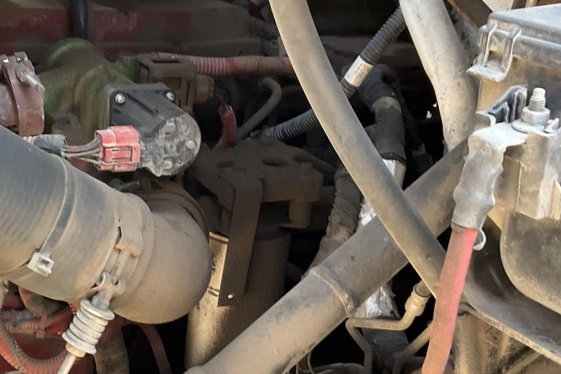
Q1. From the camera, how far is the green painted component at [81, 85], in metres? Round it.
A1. 1.68 m

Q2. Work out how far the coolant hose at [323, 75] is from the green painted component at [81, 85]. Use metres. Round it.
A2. 0.49 m

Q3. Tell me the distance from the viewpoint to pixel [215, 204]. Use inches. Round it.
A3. 68 in

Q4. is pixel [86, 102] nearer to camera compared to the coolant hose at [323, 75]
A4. no

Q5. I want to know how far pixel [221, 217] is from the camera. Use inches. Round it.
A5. 67 in

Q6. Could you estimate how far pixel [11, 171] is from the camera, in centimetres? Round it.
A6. 137 cm

